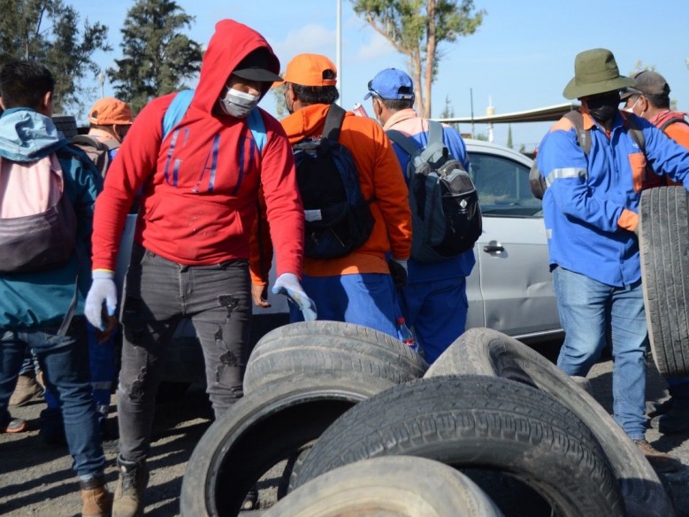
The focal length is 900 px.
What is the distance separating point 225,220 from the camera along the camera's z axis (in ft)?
12.1

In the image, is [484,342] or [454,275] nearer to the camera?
[484,342]

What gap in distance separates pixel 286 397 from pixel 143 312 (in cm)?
98

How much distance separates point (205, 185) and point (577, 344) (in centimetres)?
219

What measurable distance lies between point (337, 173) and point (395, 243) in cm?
51

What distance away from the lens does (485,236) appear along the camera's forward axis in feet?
20.4

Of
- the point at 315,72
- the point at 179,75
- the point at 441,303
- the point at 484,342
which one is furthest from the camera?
the point at 179,75

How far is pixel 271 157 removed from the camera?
3.71 m

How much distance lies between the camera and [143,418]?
3.93 m

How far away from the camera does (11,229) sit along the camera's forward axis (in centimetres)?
391

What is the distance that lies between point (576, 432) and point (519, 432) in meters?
0.19

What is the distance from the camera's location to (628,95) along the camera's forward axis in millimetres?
5915

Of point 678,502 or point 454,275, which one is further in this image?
point 454,275

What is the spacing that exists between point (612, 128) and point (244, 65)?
2086 mm

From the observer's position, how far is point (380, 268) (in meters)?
4.22

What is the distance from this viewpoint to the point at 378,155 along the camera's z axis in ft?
13.7

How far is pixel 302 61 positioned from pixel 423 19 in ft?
89.2

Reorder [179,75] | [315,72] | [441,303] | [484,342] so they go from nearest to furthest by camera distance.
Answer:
1. [484,342]
2. [315,72]
3. [441,303]
4. [179,75]

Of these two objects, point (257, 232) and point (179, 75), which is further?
point (179, 75)

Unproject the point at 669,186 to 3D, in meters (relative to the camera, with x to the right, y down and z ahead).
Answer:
(1.65, -0.36, 4.56)

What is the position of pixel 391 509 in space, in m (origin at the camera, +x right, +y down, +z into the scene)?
(0.11, 0.59, 2.12)

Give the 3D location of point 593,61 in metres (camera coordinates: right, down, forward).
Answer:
(1.28, -1.01, 4.64)

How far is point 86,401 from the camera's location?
13.6 feet
